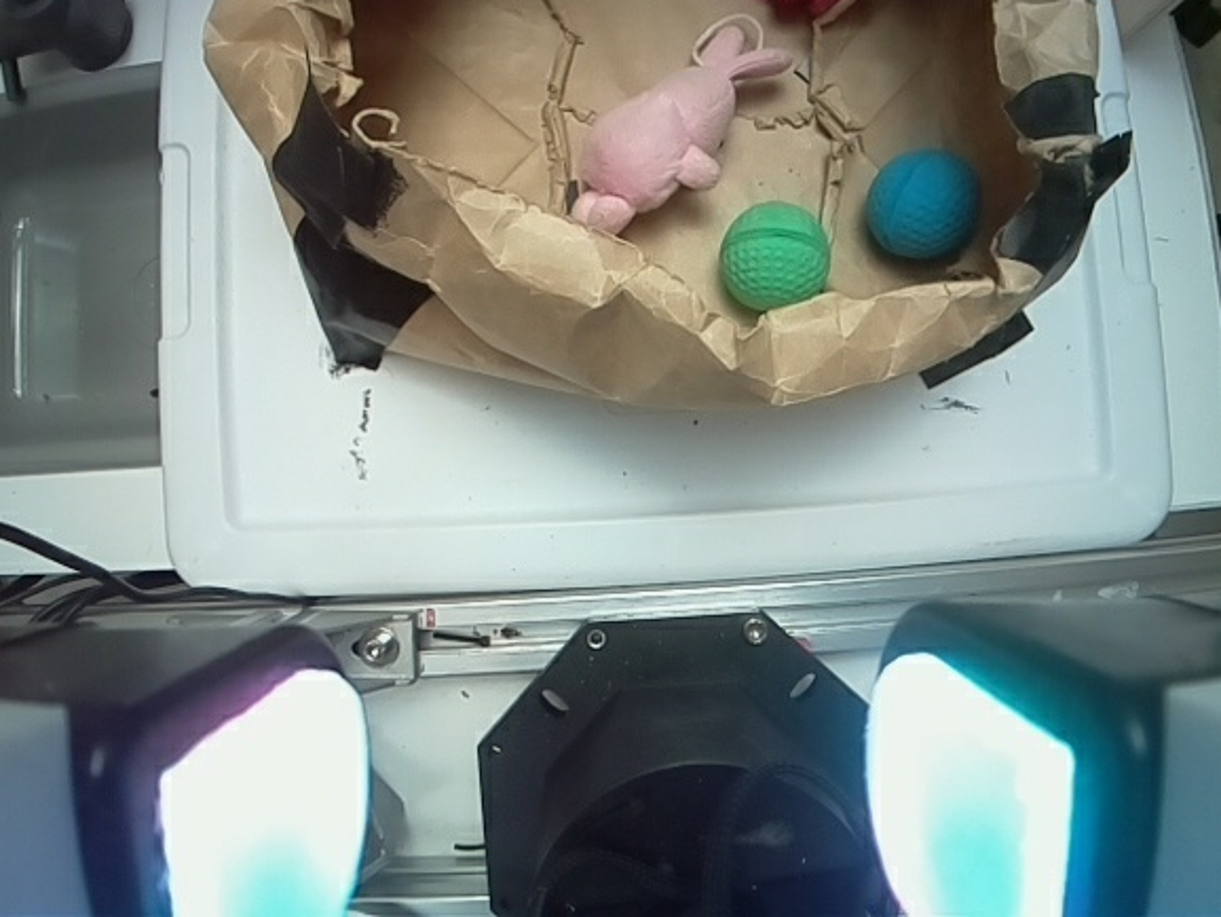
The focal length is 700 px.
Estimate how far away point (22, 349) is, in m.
0.291
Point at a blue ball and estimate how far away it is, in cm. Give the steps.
Pixel: (922, 203)
Opposite edges: (867, 204), (979, 204)
Size in the image = 979 - 867 = 112 px
Actual size: about 4.0 cm
Distance = focal length * actual size / size in the image = 700 * 4.0 / 112 = 25.0 cm
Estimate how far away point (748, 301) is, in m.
0.265
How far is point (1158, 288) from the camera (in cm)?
28.0
